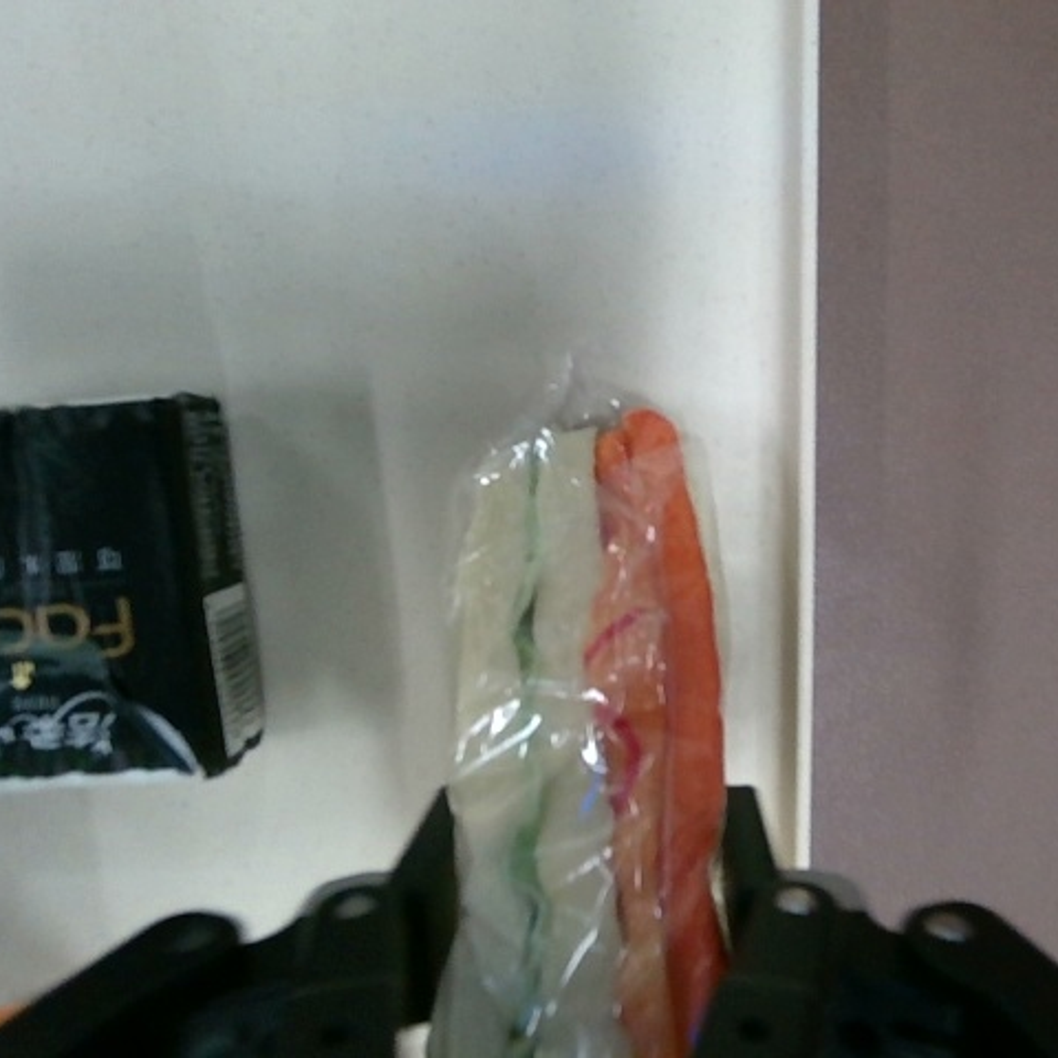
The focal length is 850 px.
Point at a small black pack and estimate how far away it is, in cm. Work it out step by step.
Location: (76, 585)
Endpoints: (94, 404), (104, 774)
Size in pixels = √((104 - 94)² + (774 - 404)²) = 370 px
Real size ≈ 6.8 cm
Depth = focal length · real size / size in pixels = 850 · 6.8 / 370 = 15.6 cm
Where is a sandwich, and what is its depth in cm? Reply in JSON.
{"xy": [583, 662], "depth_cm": 14.5}
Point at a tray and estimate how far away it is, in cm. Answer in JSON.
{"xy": [384, 221], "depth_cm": 17.8}
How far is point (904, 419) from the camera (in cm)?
19.3
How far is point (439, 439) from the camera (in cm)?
18.3
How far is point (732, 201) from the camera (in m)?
0.182
